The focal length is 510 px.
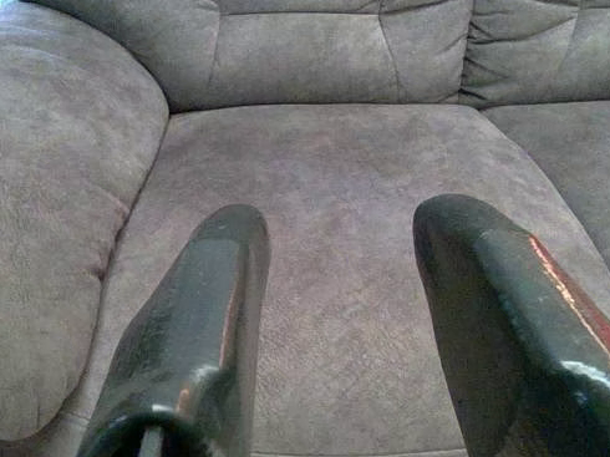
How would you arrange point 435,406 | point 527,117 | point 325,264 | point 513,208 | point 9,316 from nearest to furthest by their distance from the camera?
point 9,316
point 435,406
point 325,264
point 513,208
point 527,117

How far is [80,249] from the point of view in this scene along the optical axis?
382 mm

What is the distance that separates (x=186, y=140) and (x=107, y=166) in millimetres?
155

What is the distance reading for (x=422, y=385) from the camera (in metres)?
0.387

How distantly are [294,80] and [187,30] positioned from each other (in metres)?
0.154

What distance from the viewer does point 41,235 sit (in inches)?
14.02

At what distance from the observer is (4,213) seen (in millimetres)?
345

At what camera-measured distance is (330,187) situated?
20.29 inches

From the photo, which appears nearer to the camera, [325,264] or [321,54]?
[325,264]

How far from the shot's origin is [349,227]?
1.539ft

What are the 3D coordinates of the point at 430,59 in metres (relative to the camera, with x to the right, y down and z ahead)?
(0.173, -0.237, 0.726)

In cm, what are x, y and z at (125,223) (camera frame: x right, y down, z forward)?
(-17.5, -0.5, 48.0)

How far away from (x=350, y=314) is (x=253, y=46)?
42.0 cm

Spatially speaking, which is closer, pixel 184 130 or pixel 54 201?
pixel 54 201

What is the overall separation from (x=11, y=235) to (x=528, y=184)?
49.9cm

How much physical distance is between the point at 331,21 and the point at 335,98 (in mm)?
100

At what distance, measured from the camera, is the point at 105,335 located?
38.4 centimetres

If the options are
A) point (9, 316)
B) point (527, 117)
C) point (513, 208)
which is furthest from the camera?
point (527, 117)

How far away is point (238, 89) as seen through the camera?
687mm

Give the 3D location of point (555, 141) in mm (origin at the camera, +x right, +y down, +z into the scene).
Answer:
(313, -109, 659)

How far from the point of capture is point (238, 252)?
71mm

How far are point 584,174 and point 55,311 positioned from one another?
56.1 centimetres

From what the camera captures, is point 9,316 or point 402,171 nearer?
point 9,316
